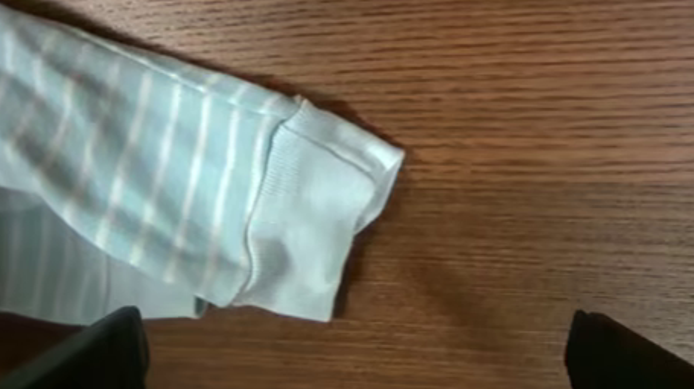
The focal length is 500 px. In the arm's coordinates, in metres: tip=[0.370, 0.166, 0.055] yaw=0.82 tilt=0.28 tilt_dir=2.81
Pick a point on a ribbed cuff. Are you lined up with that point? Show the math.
Ribbed cuff: pixel (334, 166)
Where the gripper would land: (392, 225)
Offset right in the picture ≈ -0.019 m
Offset up in the picture ≈ 0.019 m
Picture right, in the arm's axes = (cos(yaw), sin(yaw)) = (cos(0.82), sin(0.82)) = (0.682, 0.731)
Picture up, in the arm's axes = (-sin(yaw), cos(yaw)) = (-0.731, 0.682)
Move = offset right * picture right + offset up * picture up = -0.019 * (0.682, 0.731) + 0.019 * (-0.731, 0.682) = (-0.027, -0.001) m
New position = tip + move = (0.370, 0.166) + (-0.027, -0.001) = (0.343, 0.165) m
Distance to move = sqrt((-0.027)^2 + (-0.001)^2) = 0.027 m
Lined up (within 0.02 m)? 0.027 >= 0.02, so no
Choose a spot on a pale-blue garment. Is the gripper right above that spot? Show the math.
Pale-blue garment: pixel (114, 181)
Where the gripper would land: (392, 225)
Offset right in the picture ≈ -0.094 m
Offset up in the picture ≈ 0.010 m
Picture right, in the arm's axes = (cos(yaw), sin(yaw)) = (cos(0.82), sin(0.82)) = (0.682, 0.731)
Picture up, in the arm's axes = (-sin(yaw), cos(yaw)) = (-0.731, 0.682)
Move = offset right * picture right + offset up * picture up = -0.094 * (0.682, 0.731) + 0.010 * (-0.731, 0.682) = (-0.071, -0.062) m
New position = tip + move = (0.370, 0.166) + (-0.071, -0.062) = (0.299, 0.104) m
Distance to move = sqrt((-0.071)^2 + (-0.062)^2) = 0.094 m
Lined up (within 0.02 m)? 0.094 >= 0.02, so no
